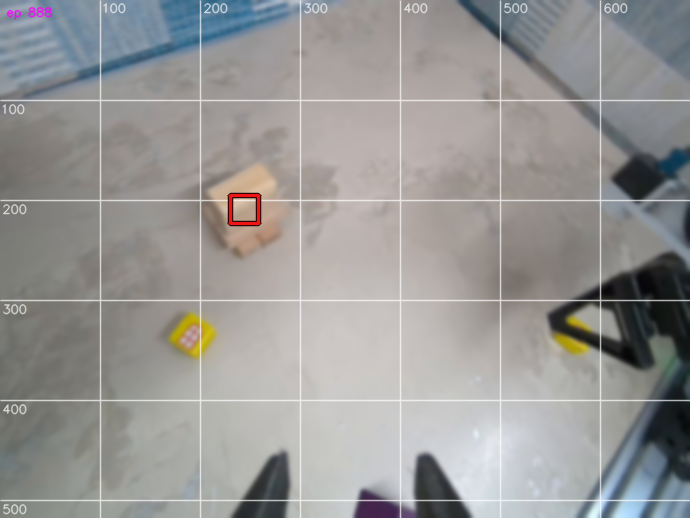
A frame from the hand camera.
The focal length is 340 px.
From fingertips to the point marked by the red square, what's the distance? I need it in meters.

0.275 metres.

